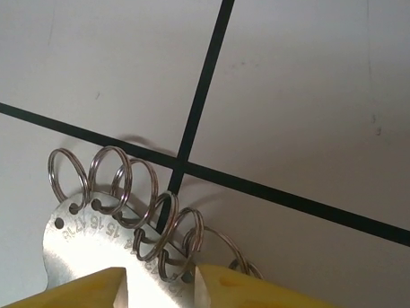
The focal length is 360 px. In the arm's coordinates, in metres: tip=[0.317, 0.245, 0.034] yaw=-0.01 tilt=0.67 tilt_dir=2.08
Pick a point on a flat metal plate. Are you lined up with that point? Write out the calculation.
Flat metal plate: at (91, 240)
Where the gripper would land, going straight down: (185, 267)
Offset right in the picture ≈ -0.034 m
Offset up in the picture ≈ 0.008 m
Picture right, in the arm's axes = (cos(yaw), sin(yaw)) = (cos(-0.01), sin(-0.01)) = (1.000, -0.010)
Picture up, in the arm's axes = (-sin(yaw), cos(yaw)) = (0.010, 1.000)
Move = offset right × picture right + offset up × picture up = -0.034 × (1.000, -0.010) + 0.008 × (0.010, 1.000) = (-0.034, 0.008) m
New position = tip + move = (0.317, 0.245) + (-0.034, 0.008) = (0.283, 0.253) m
Distance to move = √((-0.034)² + 0.008²) = 0.035 m
Lined up (within 0.02 m)? 0.035 ≥ 0.02, so no
